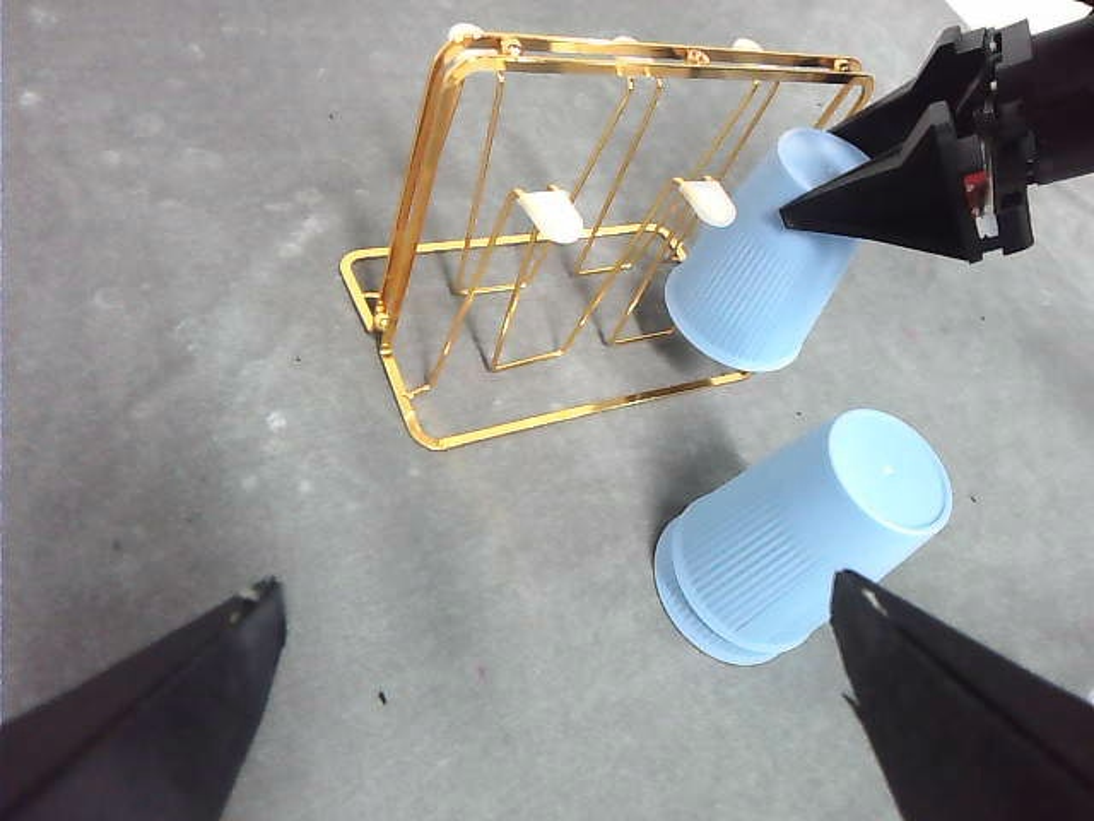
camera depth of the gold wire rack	433 mm
